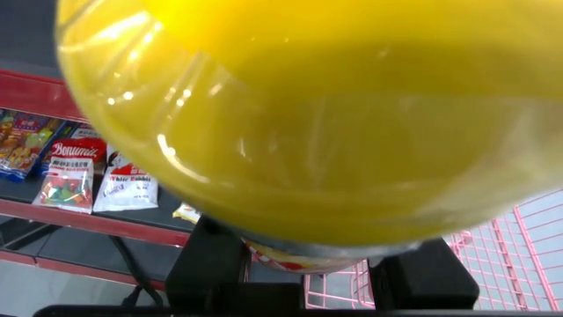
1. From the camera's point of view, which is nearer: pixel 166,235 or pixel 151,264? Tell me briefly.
In the comparison between pixel 166,235 and pixel 151,264, the closer to the camera is pixel 166,235.
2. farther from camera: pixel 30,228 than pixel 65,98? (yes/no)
yes
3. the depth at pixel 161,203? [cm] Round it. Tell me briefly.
The range from the camera to pixel 161,203 is 64 cm.
